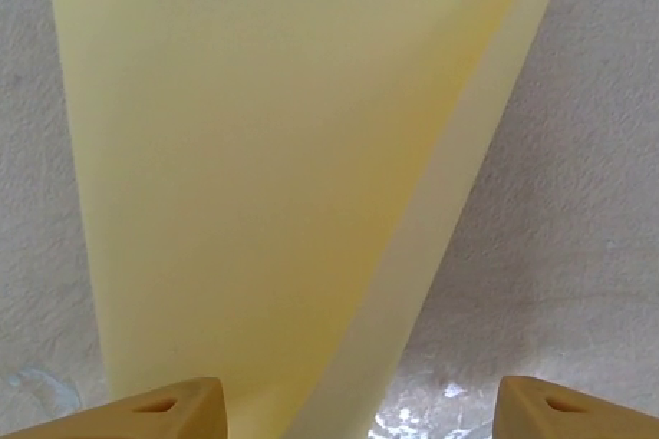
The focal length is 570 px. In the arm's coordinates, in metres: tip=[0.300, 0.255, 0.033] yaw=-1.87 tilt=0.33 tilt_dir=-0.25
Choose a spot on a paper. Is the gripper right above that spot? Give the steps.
Paper: at (283, 131)
Going straight down, the gripper lands at: (364, 373)
Offset right in the picture ≈ -0.015 m
Offset up in the picture ≈ 0.045 m
Picture right, in the arm's axes = (cos(yaw), sin(yaw)) = (cos(-1.87), sin(-1.87)) = (-0.295, -0.956)
Picture up, in the arm's axes = (-sin(yaw), cos(yaw)) = (0.956, -0.295)
Move = offset right × picture right + offset up × picture up = -0.015 × (-0.295, -0.956) + 0.045 × (0.956, -0.295) = (0.047, 0.001) m
Goal = tip + move = (0.300, 0.255) + (0.047, 0.001) = (0.347, 0.256) m
Distance to move = √(0.047² + 0.001²) = 0.047 m
Lined up (within 0.02 m)? 0.047 ≥ 0.02, so no
